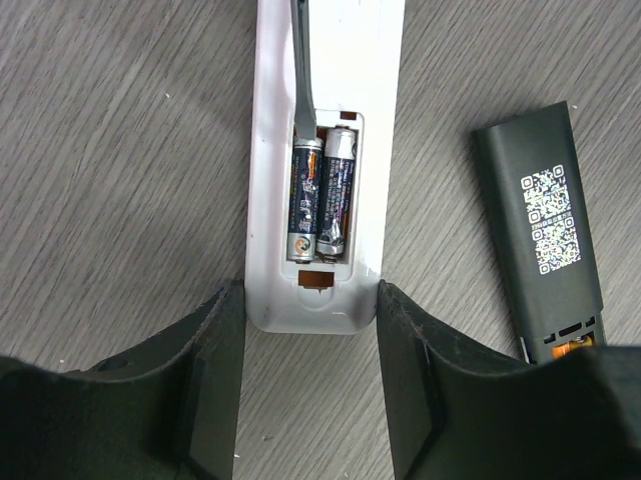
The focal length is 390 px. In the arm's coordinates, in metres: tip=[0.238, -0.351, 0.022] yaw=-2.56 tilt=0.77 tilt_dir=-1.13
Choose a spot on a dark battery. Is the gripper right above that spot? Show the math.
Dark battery: pixel (307, 150)
Where the gripper would land: (312, 290)
Offset right in the image: about -0.003 m
Offset up in the image: about 0.051 m
Image right, in the arm's axes = (cos(yaw), sin(yaw)) = (cos(-2.56), sin(-2.56)) = (-0.836, -0.549)
Image up, in the arm's axes = (-sin(yaw), cos(yaw)) = (0.549, -0.836)
Move = offset right * image right + offset up * image up = -0.003 * (-0.836, -0.549) + 0.051 * (0.549, -0.836) = (0.031, -0.041) m
New position = tip + move = (0.238, -0.351) + (0.031, -0.041) = (0.269, -0.392) m
Distance to move = sqrt(0.031^2 + (-0.041)^2) = 0.051 m
Lined up (within 0.02 m)? 0.051 >= 0.02, so no
